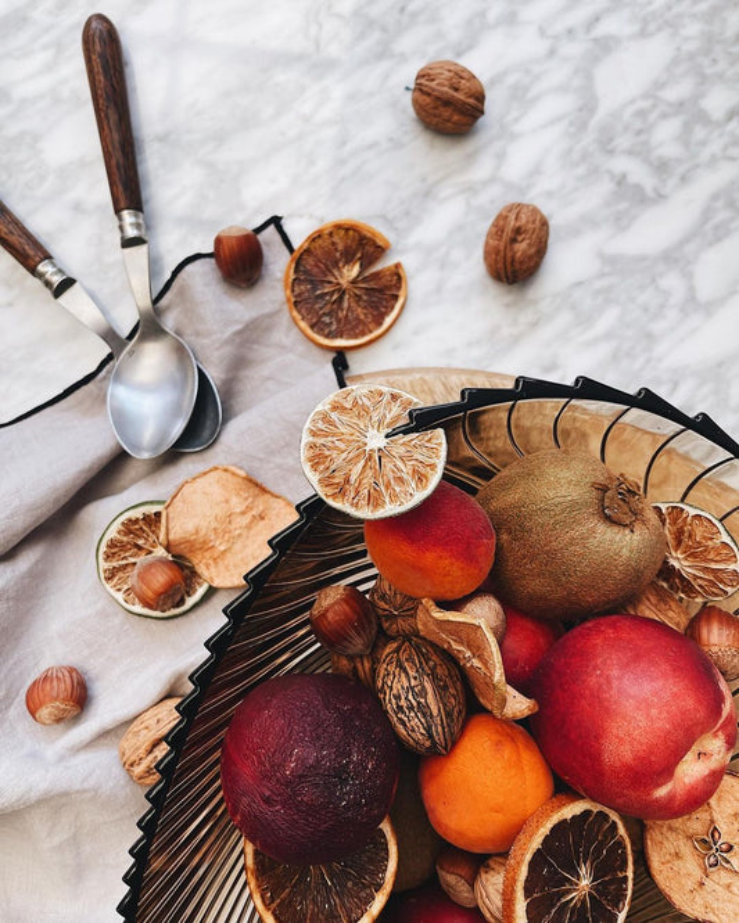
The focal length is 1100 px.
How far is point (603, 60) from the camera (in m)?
0.570
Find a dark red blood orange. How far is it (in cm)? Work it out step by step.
Position in the image: (308, 767)
Edge pixels: (298, 864), (318, 674)
Apparent span = sqrt((318 - 298)^2 + (864 - 674)^2) = 191 px
Physical span: about 6.7 cm
Depth = focal length * physical span / apparent span = 1100 * 6.7 / 191 = 38.6 cm
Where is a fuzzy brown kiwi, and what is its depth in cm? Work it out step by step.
Position in the image: (570, 535)
Edge pixels: (483, 487), (650, 581)
Apparent span = sqrt((650 - 483)^2 + (581 - 487)^2) = 192 px
Physical span: about 7.2 cm
Depth = focal length * physical span / apparent span = 1100 * 7.2 / 192 = 41.2 cm
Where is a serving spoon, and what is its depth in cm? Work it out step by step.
Position in the image: (153, 347)
Edge pixels: (99, 14), (161, 451)
Apparent span = sqrt((161 - 99)^2 + (451 - 14)^2) = 441 px
Physical span: about 21.5 cm
Depth = focal length * physical span / apparent span = 1100 * 21.5 / 441 = 53.6 cm
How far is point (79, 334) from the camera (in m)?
0.553
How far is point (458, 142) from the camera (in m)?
0.564
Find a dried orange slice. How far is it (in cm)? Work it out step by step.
Position in the image: (369, 452)
Edge pixels: (308, 419), (434, 487)
Apparent span = sqrt((434 - 308)^2 + (487 - 419)^2) = 143 px
Physical span: about 5.2 cm
Depth = focal length * physical span / apparent span = 1100 * 5.2 / 143 = 40.0 cm
